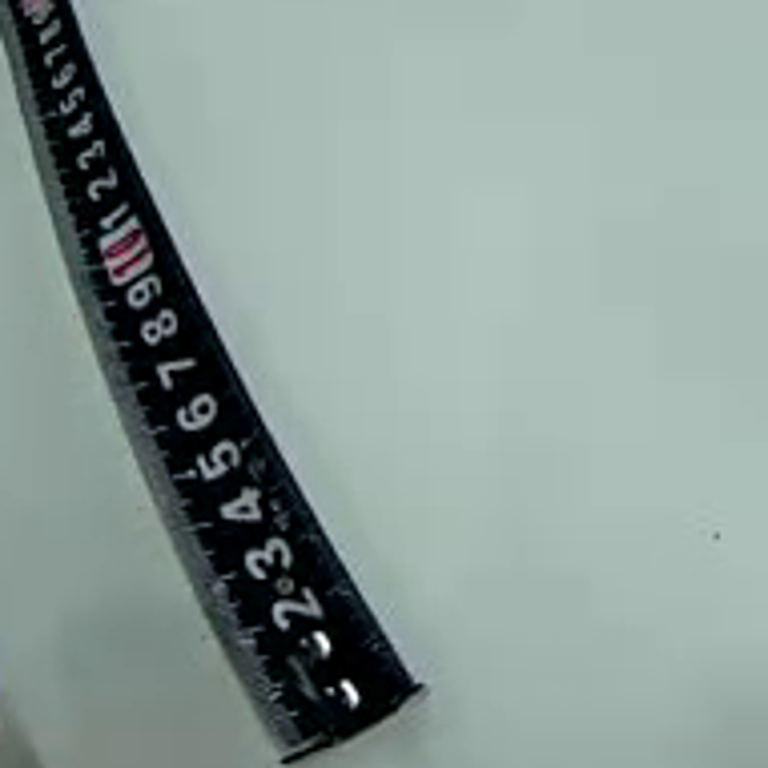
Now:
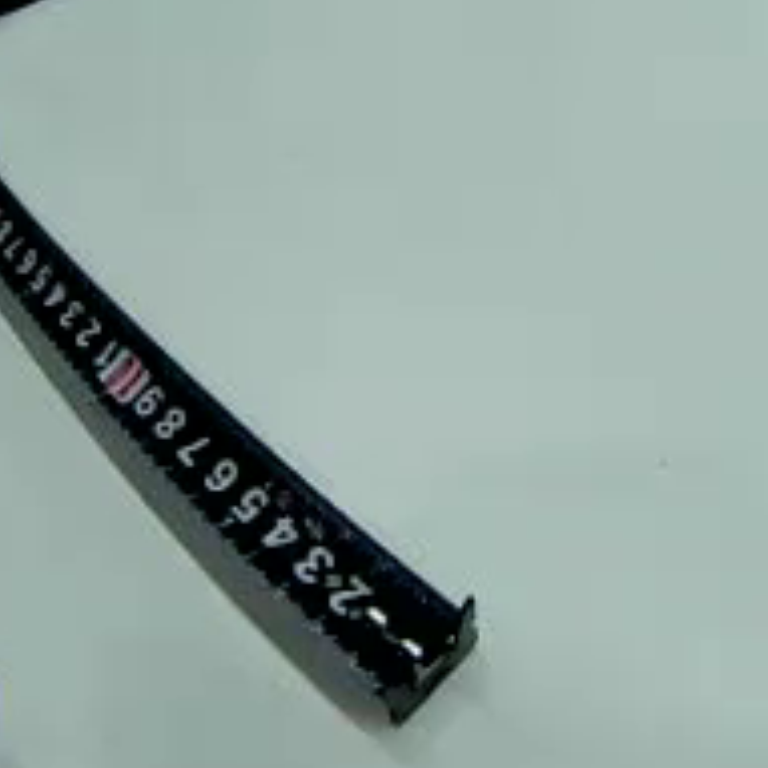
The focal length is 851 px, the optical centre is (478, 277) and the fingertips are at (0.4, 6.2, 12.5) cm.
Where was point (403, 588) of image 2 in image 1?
[356, 624]
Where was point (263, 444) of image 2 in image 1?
[248, 392]
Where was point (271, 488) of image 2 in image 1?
[246, 448]
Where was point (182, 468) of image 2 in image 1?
[158, 389]
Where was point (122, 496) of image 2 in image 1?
[97, 394]
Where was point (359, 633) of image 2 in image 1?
[294, 661]
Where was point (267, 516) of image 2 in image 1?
[233, 480]
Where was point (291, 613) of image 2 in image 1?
[228, 613]
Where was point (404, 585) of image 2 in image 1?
[358, 620]
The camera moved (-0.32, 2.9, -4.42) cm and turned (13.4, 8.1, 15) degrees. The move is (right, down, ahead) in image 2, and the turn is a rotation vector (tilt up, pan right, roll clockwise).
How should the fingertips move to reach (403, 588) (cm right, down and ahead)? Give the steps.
In image 1: (356, 624)
Lens distortion: noticeable, but triangulation still works here
With the camera's turn undone = (356, 624) rotated by (-13.4, -8.1, -15) degrees = (344, 939)
Parallax in y = 939 - 588 = 351 px
Pixels from centre = 939 - 277 = 662 px
Depth = (focal length * move down - pixels from centre * move ahead) / parallax = (851 * 2.9 - 662 * (-4.42)) / 351 = (2467.9 - (-2926.04)) / 351 = 5393.94 / 351 = 15.4 cm
Right of the camera ~ -1.4 cm
Down from the camera ~ 5.9 cm
Offset = (right, down, depth) - fingertips = (-1.4, 5.9, 15.4) - (0.4, 6.2, 12.5) = (-1.8, -0.3, 2.9) cm
Between the fingers? no
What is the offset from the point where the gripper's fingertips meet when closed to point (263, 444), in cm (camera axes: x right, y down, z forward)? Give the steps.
In image 1: (248, 392)
Lens distortion: small
With the camera's turn undone = (248, 392) rotated by (-13.4, -8.1, -15) degrees = (163, 696)
Parallax in y = 696 - 444 = 252 px
Pixels from centre = 696 - 277 = 419 px
Depth = (focal length * move down - pixels from centre * move ahead) / parallax = (851 * 2.9 - 419 * (-4.42)) / 252 = (2467.9 - (-1851.98)) / 252 = 4319.88 / 252 = 17.1 cm
Right of the camera ~ -4.5 cm
Down from the camera ~ 3.5 cm
Offset = (right, down, depth) - fingertips = (-4.5, 3.5, 17.1) - (0.4, 6.2, 12.5) = (-4.9, -2.7, 4.6) cm
Between the fingers? no
